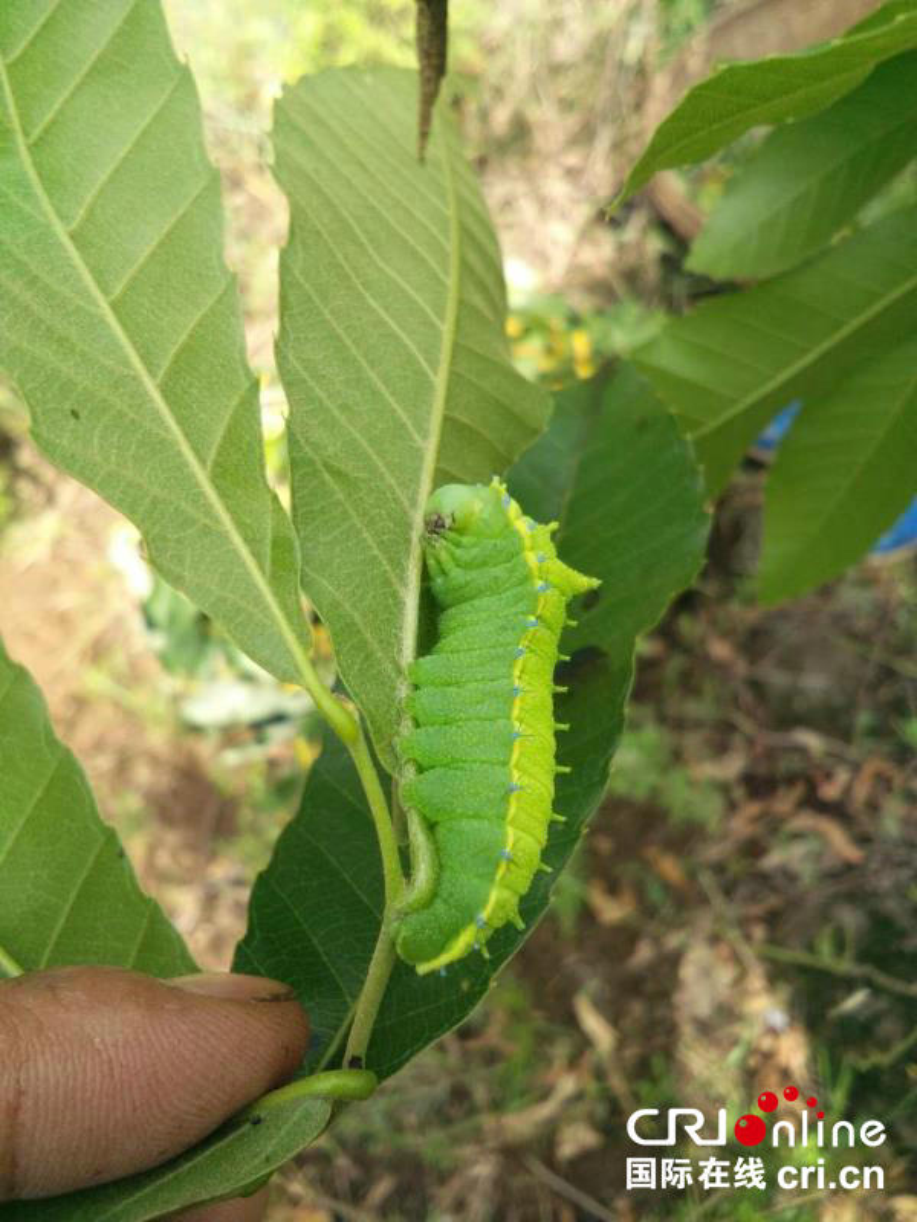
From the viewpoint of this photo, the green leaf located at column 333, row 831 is 7 in away.
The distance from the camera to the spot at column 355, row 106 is 7 in.
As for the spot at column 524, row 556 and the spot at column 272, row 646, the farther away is the spot at column 524, row 556.
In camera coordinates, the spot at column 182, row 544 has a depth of 6 in.
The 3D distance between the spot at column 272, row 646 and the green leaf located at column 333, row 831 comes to 1 in.
